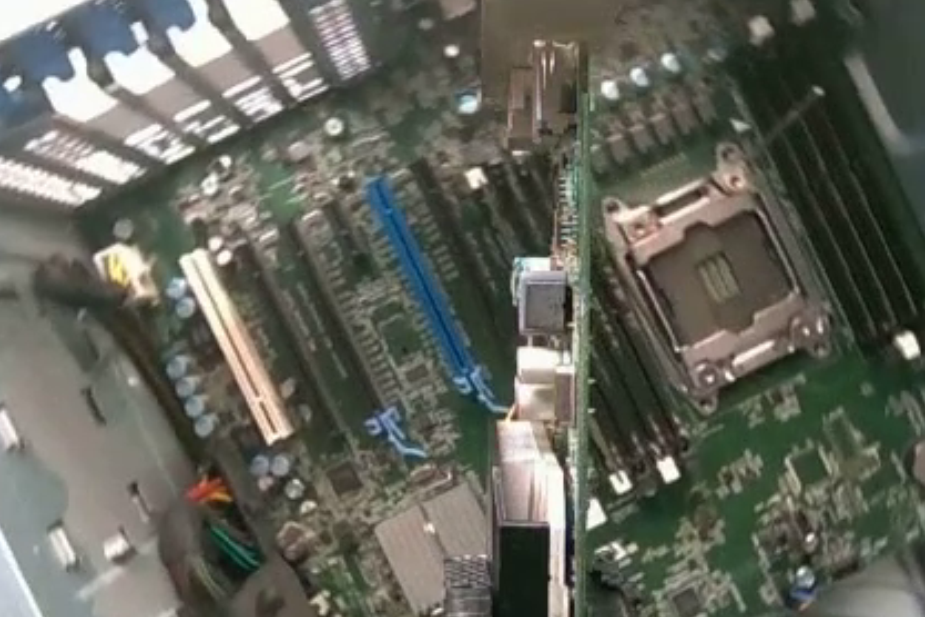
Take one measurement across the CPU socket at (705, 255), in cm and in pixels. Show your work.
Real size ≈ 8.5 cm
Edge pixels: (674, 189), (758, 368)
Size in the image = √((758 − 674)² + (368 − 189)²) = 198 px
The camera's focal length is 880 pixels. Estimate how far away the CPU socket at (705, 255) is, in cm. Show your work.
Distance = focal length × real size ÷ size in the image = 880 × 8.5 ÷ 198 = 37.8 cm
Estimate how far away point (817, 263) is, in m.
0.380
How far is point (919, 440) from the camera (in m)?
0.381
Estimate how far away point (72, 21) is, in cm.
25.3
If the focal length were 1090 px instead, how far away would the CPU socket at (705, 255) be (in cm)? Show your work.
Distance = focal length × real size ÷ size in the image = 1090 × 8.5 ÷ 198 = 46.8 cm
